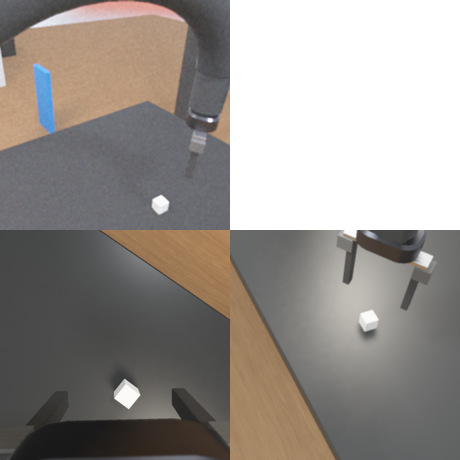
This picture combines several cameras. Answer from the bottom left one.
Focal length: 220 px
Prompt: need distance the cube at [126, 393] to point [87, 285]
(in meters) Round it.
Response: 0.14 m

Prompt: I want to know how far the cube at [126, 393] is from the camera. (in meters) Round it.
Response: 0.27 m

Prompt: Estimate the distance from the camera to point [74, 351]. (in meters) Round it.
Response: 0.28 m

Prompt: Less than 0.17 m between the lens and point [87, 285]? (Y/N)
Response: N

